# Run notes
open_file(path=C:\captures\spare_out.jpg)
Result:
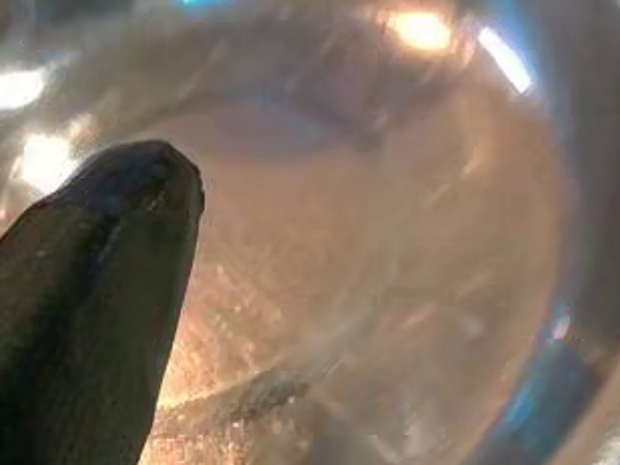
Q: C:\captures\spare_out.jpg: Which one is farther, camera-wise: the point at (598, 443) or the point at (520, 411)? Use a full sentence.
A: Checking the point at (598, 443) against the point at (520, 411), the farther from the camera turns out to be the point at (520, 411).
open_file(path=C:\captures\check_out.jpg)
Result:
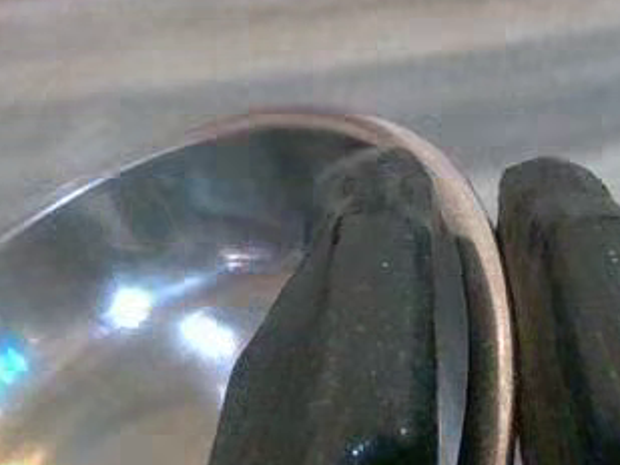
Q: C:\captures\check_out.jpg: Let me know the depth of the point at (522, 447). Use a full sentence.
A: Measured from the camera, the point at (522, 447) is 7.7 centimeters away.
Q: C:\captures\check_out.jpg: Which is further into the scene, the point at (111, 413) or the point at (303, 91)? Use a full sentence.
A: Comparing how far the point at (111, 413) and the point at (303, 91) are from the camera, the farther is the point at (303, 91).
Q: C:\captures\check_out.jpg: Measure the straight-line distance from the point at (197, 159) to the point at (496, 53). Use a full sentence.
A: The actual distance between the point at (197, 159) and the point at (496, 53) is close to 13.8 centimeters.
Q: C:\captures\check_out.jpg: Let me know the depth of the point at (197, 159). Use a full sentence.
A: From where the picture was taken, the point at (197, 159) is about 17.9 centimeters away.
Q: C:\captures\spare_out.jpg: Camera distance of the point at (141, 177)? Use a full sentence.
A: The z-distance from the camera to the point at (141, 177) is 8.7 centimeters.
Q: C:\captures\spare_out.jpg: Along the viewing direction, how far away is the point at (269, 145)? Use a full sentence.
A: The range from the camera to the point at (269, 145) is 16.3 centimeters.
